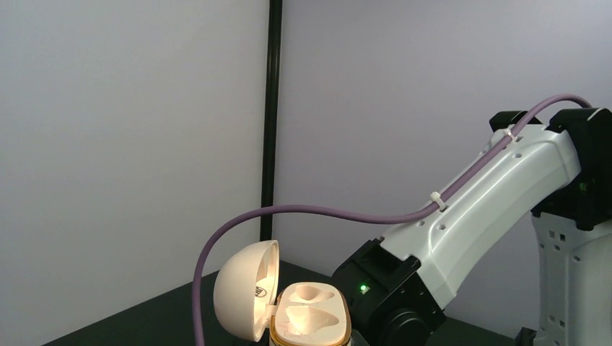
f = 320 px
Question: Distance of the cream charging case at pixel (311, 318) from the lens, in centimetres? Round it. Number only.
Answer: 9

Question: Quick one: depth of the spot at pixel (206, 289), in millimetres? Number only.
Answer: 807

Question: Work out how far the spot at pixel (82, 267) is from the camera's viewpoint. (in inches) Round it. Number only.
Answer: 24

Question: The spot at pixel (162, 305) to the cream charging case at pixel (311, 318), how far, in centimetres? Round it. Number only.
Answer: 75

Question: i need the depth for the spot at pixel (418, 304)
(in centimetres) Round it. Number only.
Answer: 23

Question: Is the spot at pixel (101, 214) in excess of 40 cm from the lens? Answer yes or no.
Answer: yes

